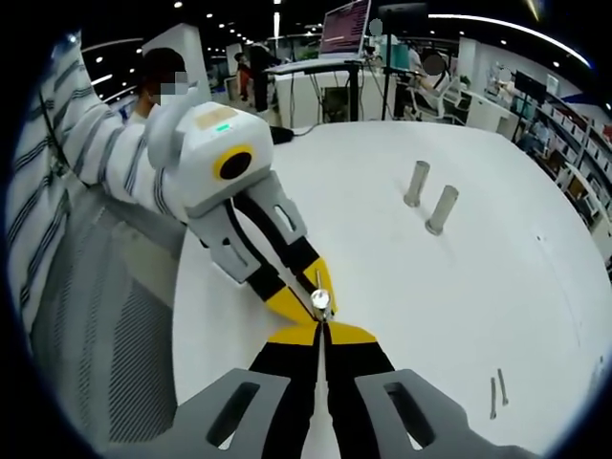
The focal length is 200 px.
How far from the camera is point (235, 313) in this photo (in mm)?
180

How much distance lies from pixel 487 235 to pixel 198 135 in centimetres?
34.5

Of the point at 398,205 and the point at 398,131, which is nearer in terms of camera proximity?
the point at 398,205

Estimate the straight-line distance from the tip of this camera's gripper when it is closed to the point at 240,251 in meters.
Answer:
0.08

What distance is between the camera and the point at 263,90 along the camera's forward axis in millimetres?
2714

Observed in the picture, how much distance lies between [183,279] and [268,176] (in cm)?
16.7

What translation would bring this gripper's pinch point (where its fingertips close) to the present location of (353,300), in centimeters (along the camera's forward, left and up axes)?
(5.9, -3.2, -0.2)

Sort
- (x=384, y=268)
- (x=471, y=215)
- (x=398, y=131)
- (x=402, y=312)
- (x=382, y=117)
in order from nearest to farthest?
(x=402, y=312) → (x=384, y=268) → (x=471, y=215) → (x=398, y=131) → (x=382, y=117)

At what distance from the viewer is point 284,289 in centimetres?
14.1

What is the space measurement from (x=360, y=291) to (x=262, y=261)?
0.10m

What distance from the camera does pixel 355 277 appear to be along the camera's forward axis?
7.88 inches

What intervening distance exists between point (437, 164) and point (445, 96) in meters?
3.44

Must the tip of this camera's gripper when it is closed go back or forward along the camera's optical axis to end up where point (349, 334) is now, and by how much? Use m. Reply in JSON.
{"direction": "back", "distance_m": 0.033}

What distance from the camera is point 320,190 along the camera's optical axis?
0.957 feet

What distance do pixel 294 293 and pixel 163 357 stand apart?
18.5cm

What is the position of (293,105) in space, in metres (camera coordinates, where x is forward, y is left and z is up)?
(1.600, 0.211, 1.185)

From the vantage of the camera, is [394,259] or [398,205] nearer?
[394,259]

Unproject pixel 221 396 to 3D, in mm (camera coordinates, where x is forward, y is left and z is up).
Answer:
(43, 29, -51)

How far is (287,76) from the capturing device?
144.3 cm

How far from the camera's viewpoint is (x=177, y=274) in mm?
210

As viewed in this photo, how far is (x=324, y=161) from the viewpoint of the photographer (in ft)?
1.14

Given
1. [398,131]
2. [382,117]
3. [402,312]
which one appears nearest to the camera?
[402,312]

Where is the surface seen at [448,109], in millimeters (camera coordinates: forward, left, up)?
(2362, -2197, 2069)

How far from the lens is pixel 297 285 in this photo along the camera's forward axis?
19.8cm

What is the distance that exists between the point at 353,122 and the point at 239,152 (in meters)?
0.47

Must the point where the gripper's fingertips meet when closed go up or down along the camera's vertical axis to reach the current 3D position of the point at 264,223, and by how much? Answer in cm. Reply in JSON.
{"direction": "up", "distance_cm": 7.0}

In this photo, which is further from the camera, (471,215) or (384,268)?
(471,215)
